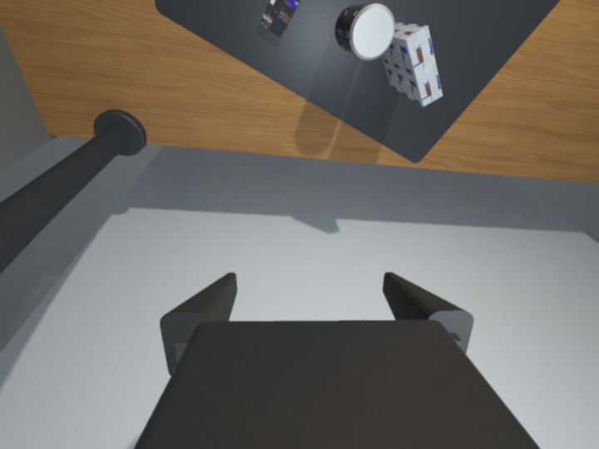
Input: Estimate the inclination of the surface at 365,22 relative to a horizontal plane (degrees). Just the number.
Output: 0
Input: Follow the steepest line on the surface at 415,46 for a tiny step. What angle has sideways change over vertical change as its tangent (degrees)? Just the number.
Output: 90
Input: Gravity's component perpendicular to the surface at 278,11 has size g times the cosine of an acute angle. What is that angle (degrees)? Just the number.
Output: 0
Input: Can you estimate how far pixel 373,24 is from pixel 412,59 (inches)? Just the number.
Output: 2.9
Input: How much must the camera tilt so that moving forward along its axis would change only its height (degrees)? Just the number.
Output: 39
